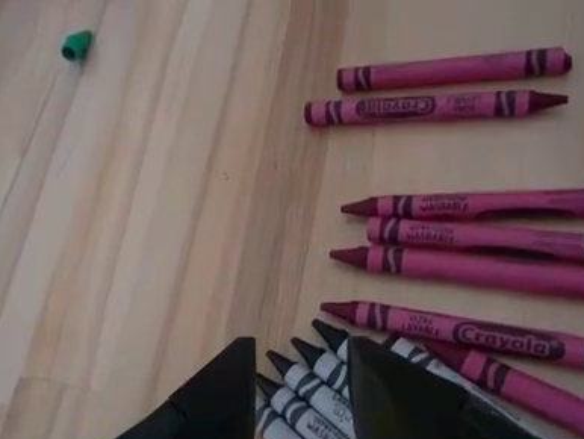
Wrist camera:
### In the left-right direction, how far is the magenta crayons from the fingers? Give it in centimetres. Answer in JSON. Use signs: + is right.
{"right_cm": 6.0}

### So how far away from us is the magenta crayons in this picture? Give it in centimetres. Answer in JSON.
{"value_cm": 15.3}

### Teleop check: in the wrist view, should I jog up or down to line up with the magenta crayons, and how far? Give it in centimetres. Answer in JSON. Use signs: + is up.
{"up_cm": 1.4}

